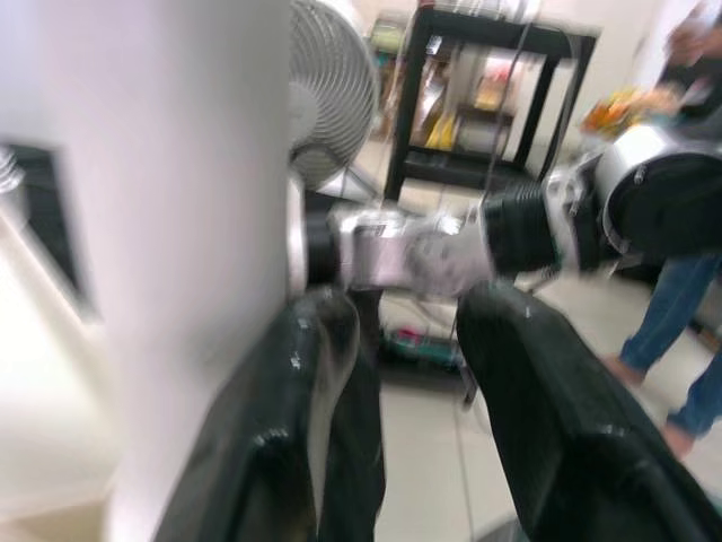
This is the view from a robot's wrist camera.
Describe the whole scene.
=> Two shiny black gripper fingers point into a room with a pale tiled floor, next to a blurry white object on the left. A silver and black jointed mechanical arm stretches across the view, with a round fan and a black open-framed stand behind it. On the right, a barefoot person in blue jeans is partly visible.
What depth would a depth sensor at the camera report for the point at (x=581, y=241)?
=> 0.274 m
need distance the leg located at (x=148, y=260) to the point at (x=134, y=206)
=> 0.010 m
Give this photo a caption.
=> Black gripper fingers reach out in a cluttered room with a fan and a black stand behind.
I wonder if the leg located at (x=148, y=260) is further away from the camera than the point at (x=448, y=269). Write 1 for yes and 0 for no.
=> 0
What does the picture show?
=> It shows two dark gripper fingers beside a large blurry white object, with a silver and black mechanical arm, a fan and a barefoot person in jeans beyond.
